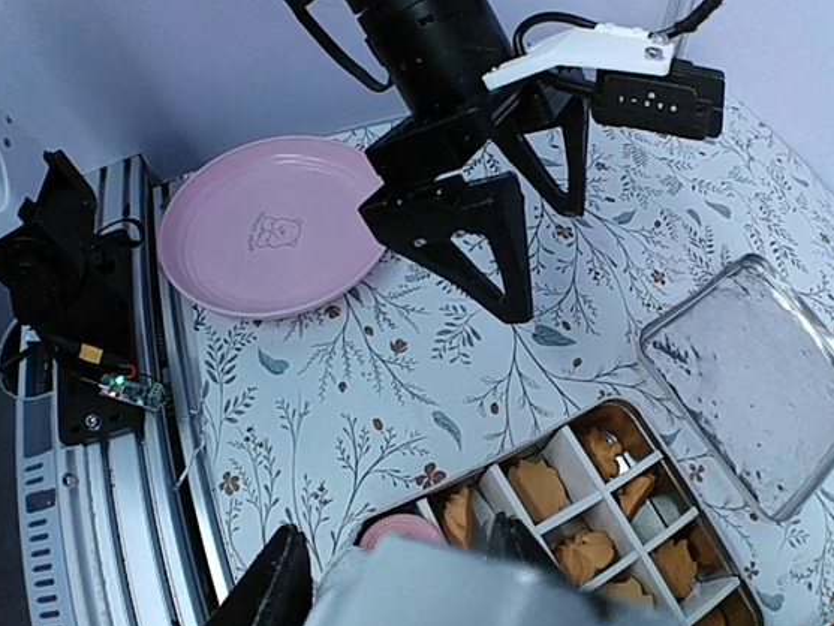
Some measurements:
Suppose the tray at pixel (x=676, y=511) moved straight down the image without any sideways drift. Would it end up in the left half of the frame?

No

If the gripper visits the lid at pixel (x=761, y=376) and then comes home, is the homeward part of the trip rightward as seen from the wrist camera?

No

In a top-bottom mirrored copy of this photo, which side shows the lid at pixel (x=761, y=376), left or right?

Right

